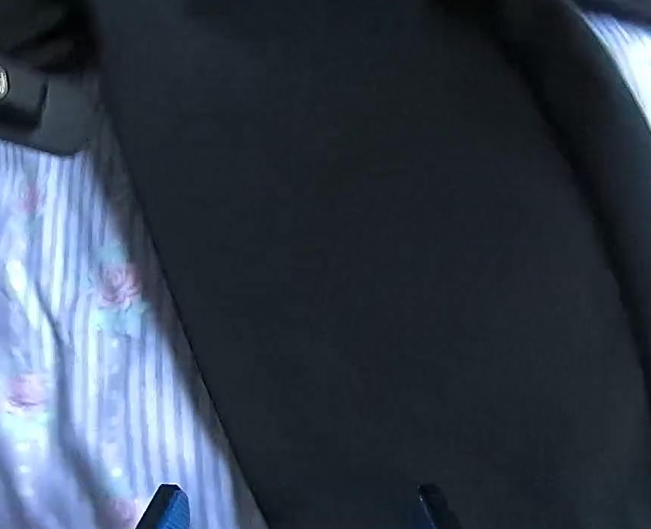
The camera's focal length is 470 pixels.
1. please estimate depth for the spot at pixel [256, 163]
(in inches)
6.3 in
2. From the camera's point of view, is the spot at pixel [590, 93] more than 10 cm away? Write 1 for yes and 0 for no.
1
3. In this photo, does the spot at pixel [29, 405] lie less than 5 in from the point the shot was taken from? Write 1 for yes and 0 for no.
0
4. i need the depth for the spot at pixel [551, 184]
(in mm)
157 mm
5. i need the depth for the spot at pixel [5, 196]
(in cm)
17.8 cm
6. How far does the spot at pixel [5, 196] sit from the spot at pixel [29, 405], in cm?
9.8 cm
